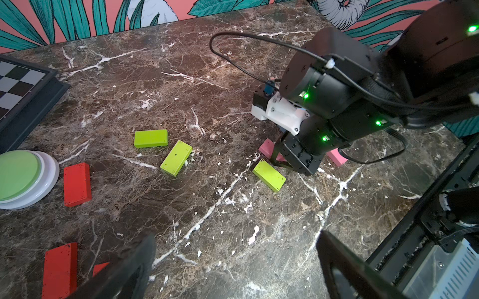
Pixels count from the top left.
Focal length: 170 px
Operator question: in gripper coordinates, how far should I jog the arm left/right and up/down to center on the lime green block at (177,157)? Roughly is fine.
left 11 centimeters / down 7 centimeters
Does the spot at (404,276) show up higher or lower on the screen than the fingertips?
lower
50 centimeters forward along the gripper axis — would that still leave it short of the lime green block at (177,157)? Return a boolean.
false
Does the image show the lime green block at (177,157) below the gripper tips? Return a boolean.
false
